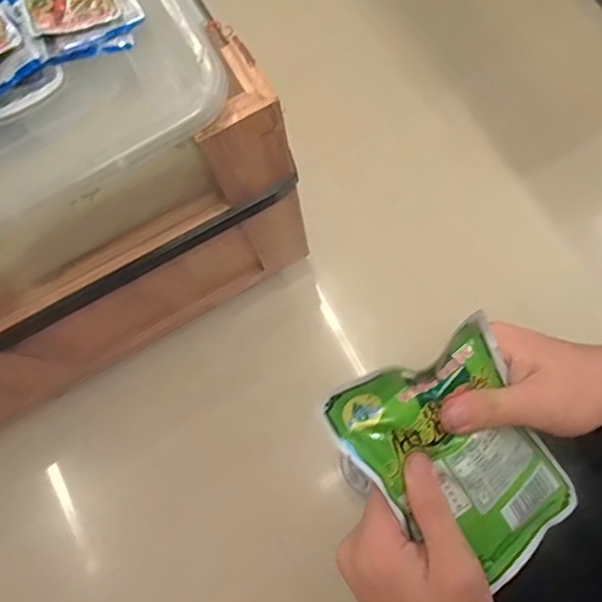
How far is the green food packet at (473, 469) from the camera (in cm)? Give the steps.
Edges: (373, 372), (498, 591)
Actual size ≈ 14.2 cm
Size in pixels = √((498 - 373)² + (591 - 372)²) = 252 px
Focal length ≈ 570 px
Depth = focal length · actual size / size in pixels = 570 · 14.2 / 252 = 32.1 cm
